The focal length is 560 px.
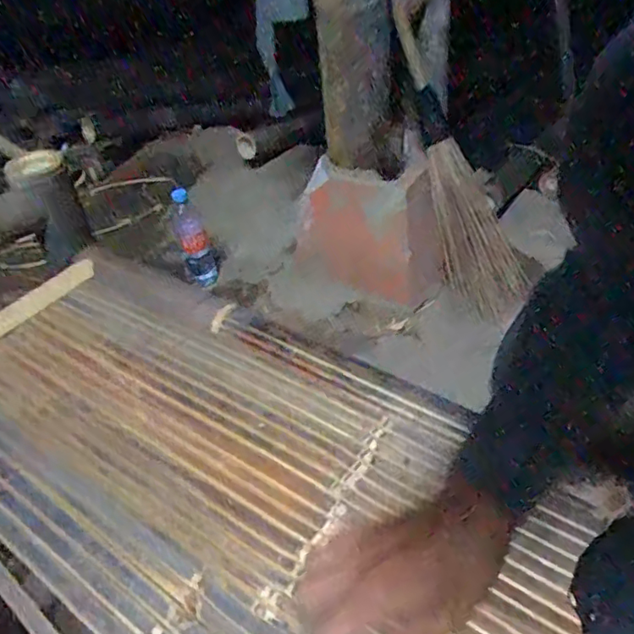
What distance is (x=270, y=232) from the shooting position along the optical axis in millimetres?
1530

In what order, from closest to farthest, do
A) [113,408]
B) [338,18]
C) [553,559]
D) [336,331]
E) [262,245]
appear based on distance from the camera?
[553,559] → [113,408] → [338,18] → [336,331] → [262,245]

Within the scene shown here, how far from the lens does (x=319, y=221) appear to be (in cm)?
120.1

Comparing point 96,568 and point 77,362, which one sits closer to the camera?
point 96,568

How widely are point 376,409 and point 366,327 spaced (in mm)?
596

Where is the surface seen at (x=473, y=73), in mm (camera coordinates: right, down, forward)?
(301, -468, 1075)

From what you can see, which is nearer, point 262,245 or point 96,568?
point 96,568

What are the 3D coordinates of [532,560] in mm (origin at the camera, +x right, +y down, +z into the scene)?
(181, 204, 463)

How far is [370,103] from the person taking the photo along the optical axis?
1045 millimetres

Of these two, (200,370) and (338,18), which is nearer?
(200,370)

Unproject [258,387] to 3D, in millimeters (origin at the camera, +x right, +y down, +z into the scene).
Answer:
(-65, 78, 619)

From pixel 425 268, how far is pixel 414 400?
64.7cm

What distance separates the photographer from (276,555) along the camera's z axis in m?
0.48

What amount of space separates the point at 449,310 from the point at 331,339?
25.3cm

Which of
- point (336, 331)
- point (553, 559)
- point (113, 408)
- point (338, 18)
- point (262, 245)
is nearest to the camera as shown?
point (553, 559)

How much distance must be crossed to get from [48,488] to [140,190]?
117.2 cm

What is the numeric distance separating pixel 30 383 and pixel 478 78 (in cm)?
95.0

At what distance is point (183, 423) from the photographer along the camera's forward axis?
589mm

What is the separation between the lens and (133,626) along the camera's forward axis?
44.3 centimetres

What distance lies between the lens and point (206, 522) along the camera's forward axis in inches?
19.83

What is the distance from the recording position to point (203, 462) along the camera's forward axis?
555 millimetres

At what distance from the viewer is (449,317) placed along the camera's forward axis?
44.85 inches

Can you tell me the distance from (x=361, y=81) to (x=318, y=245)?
1.201 ft
